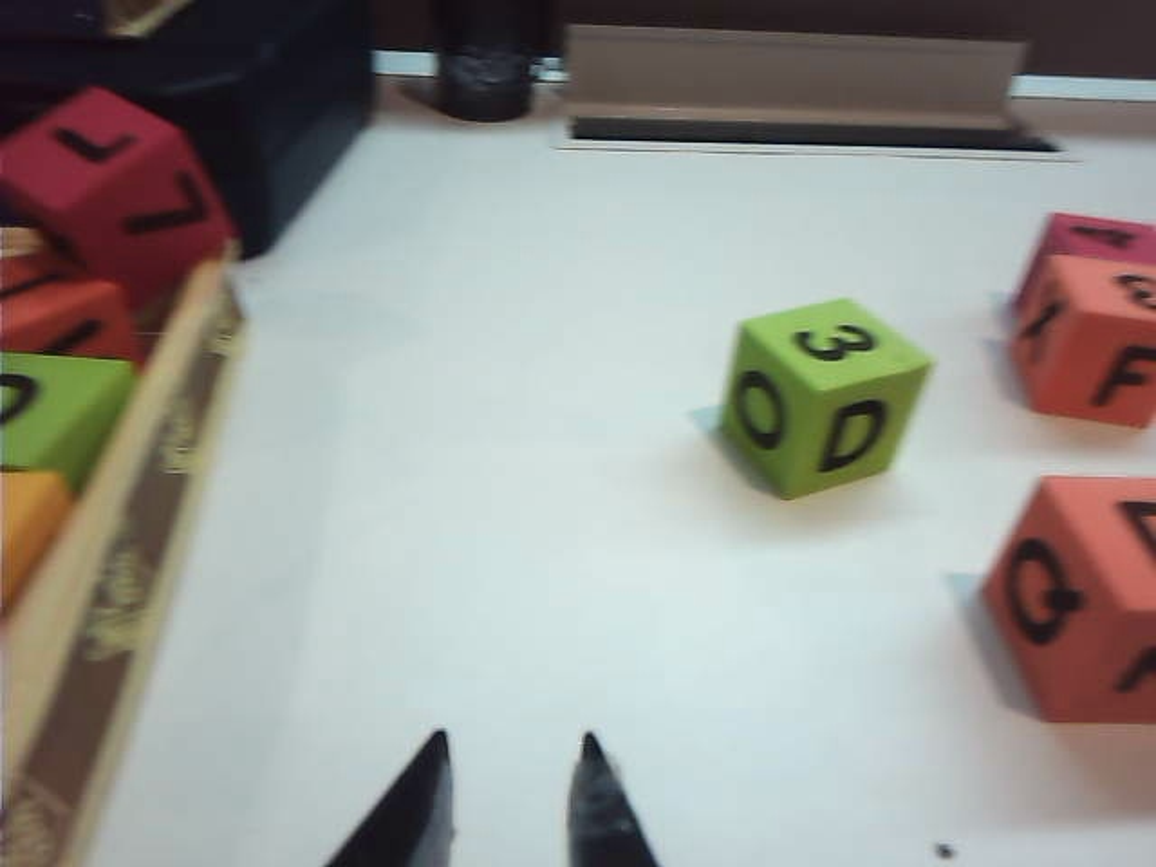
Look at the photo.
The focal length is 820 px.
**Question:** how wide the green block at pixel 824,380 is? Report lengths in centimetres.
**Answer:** The green block at pixel 824,380 is roughly 6.8 cm across.

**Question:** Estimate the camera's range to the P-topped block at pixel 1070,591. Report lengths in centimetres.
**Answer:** The P-topped block at pixel 1070,591 lies at roughly 22.7 cm from the camera.

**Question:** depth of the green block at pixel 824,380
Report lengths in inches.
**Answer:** The green block at pixel 824,380 sits 10.8 in from the camera.

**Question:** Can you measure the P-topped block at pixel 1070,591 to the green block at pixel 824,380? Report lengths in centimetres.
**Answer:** As the crow flies, the P-topped block at pixel 1070,591 to the green block at pixel 824,380 is 9.4 cm.

